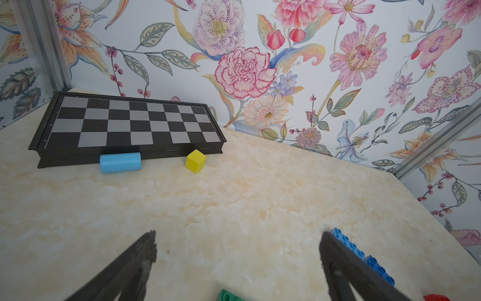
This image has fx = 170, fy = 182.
Need to know the nearer one: the blue cylinder or the yellow cube.
Answer:
the blue cylinder
Any idea how wide the blue cylinder is?
Answer:
2.9 centimetres
Measure the chessboard at pixel column 130, row 122 to the yellow cube at pixel column 196, row 161, straight line.
Answer:
15.0 centimetres
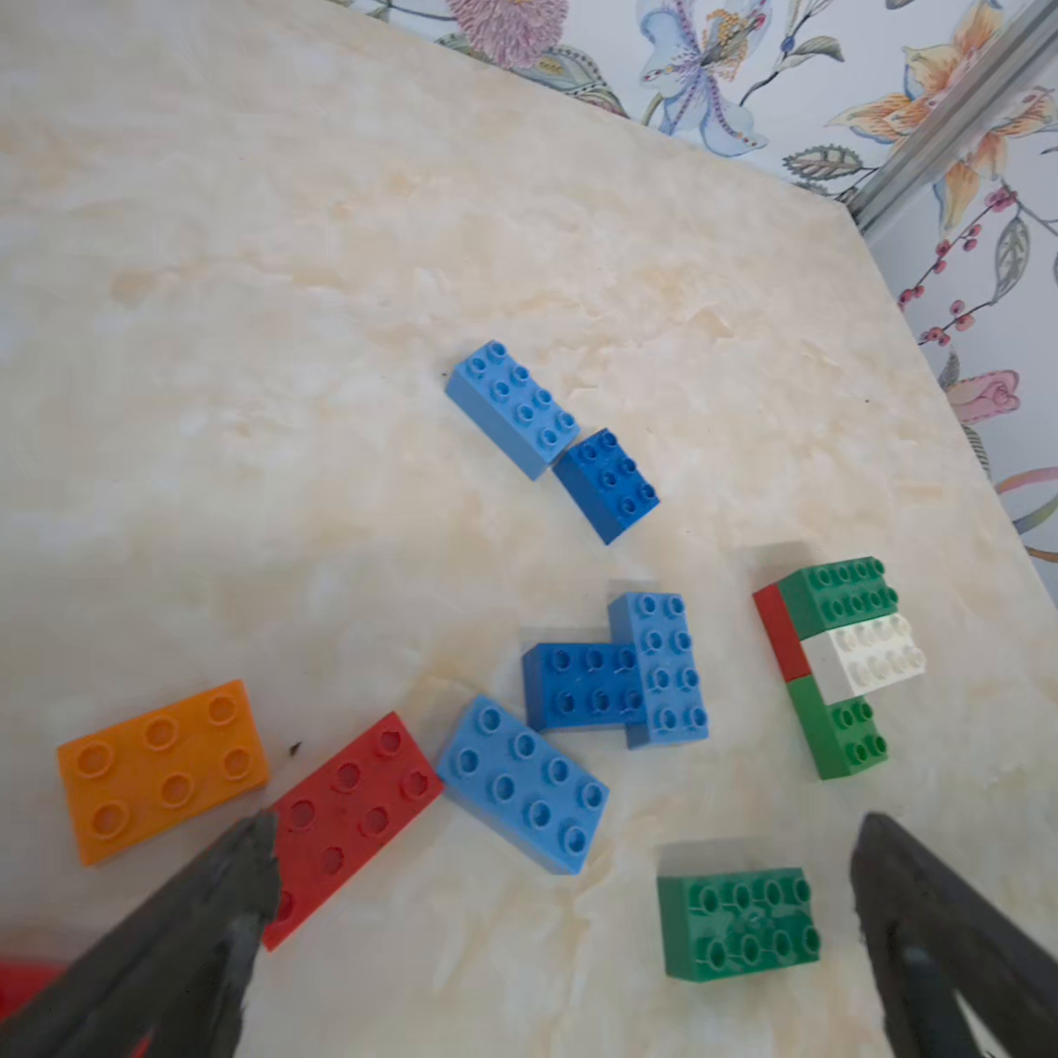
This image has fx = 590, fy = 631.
Need to know the nearer one: the orange brick at pixel column 163, row 770 or the loose green lego brick at pixel column 741, row 924.
Answer:
the orange brick
Any idea how wide the orange brick at pixel column 163, row 770 is?
Answer:
3.1 centimetres
Measure the loose green lego brick at pixel column 741, row 924 to the orange brick at pixel column 163, row 770, straight line.
Answer:
20.6 centimetres
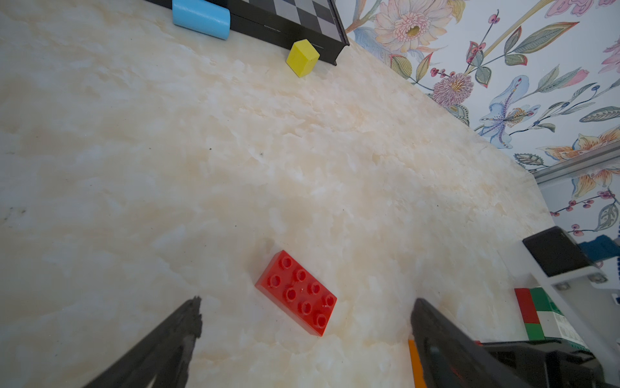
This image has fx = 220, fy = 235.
Any idea how wide the loose red lego brick is?
Answer:
3.4 centimetres
